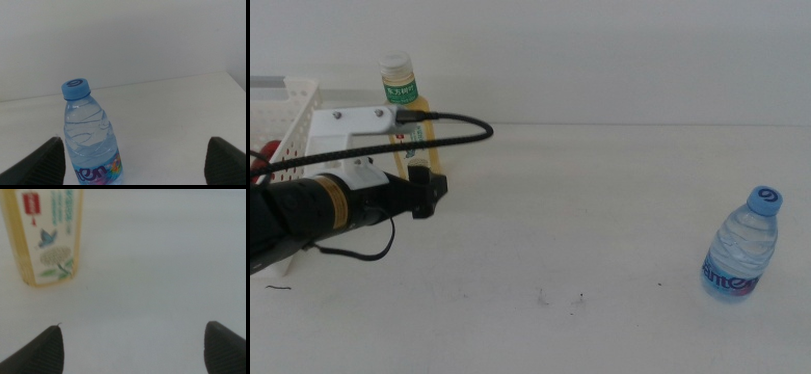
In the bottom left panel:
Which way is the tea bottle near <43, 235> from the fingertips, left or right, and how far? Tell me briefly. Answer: For the tea bottle near <43, 235>: 7.0 centimetres left.
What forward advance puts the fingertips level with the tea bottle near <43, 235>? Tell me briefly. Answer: 8.7 centimetres more.
